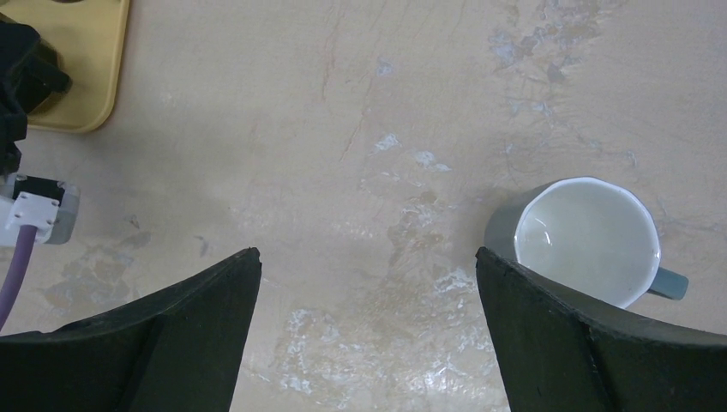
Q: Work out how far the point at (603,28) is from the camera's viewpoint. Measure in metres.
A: 0.333 m
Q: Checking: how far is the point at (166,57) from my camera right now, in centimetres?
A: 35.1 cm
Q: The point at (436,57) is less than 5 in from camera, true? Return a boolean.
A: False
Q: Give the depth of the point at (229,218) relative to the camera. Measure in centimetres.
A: 34.1 cm
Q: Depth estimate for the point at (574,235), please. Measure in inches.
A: 11.3 in
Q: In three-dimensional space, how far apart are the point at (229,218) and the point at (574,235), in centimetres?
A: 29.4 cm
